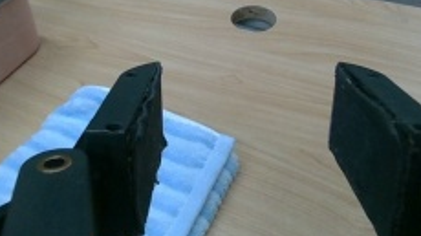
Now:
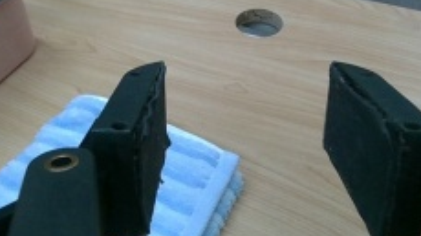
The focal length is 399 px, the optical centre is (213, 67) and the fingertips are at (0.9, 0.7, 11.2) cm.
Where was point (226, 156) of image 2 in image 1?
[222, 139]
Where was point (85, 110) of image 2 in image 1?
[88, 99]
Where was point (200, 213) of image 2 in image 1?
[198, 191]
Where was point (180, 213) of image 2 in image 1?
[179, 192]
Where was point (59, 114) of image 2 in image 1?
[63, 104]
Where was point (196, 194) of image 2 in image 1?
[195, 174]
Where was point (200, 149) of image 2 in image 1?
[198, 132]
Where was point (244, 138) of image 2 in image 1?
[239, 124]
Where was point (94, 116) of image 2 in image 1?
[95, 108]
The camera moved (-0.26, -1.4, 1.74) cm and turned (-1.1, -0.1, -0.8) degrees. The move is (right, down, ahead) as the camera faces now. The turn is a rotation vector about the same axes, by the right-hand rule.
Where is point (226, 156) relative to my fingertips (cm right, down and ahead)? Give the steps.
Match in image 1: (222, 139)
Lens distortion: small
Without the rotation = (222, 139) rotated by (1.1, 0.1, 0.8) degrees = (222, 131)
Shift in y = 131 − 156 = -25 px
Pixels from centre = 131 − 67 = 64 px
Depth = (focal length × move down − pixels from centre × move ahead) / shift = (399 × (-1.4) − 64 × 1.74) / (-25) = (-558.6 − 111.36) / (-25) = -669.96 / (-25) = 26.8 cm
Right of the camera = (x − centre x) × depth / focal length = (226 − 213) × 26.8 / 399 = 0.9 cm
Down from the camera = (y − centre y) × depth / focal length = (156 − 67) × 26.8 / 399 = 6.0 cm
From the fingertips = (right, down, depth) − fingertips = (0.9, 6.0, 26.8) − (0.9, 0.7, 11.2) = (0.0, 5.3, 15.6) cm
Is that point where the fingertips would close? no
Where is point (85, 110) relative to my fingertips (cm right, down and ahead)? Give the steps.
Match in image 1: (88, 99)
Lens distortion: small
Without the rotation = (88, 99) rotated by (1.1, 0.1, 0.8) degrees = (89, 90)
Shift in y = 90 − 110 = -20 px
Pixels from centre = 90 − 67 = 23 px
Depth = (focal length × move down − pixels from centre × move ahead) / shift = (399 × (-1.4) − 23 × 1.74) / (-20) = (-558.6 − 40.02) / (-20) = -598.62 / (-20) = 29.9 cm
Right of the camera = (x − centre x) × depth / focal length = (85 − 213) × 29.9 / 399 = -9.6 cm
Down from the camera = (y − centre y) × depth / focal length = (110 − 67) × 29.9 / 399 = 3.2 cm
From the fingertips = (right, down, depth) − fingertips = (-9.6, 3.2, 29.9) − (0.9, 0.7, 11.2) = (-10.5, 2.5, 18.7) cm
Is that point where the fingertips would close? no
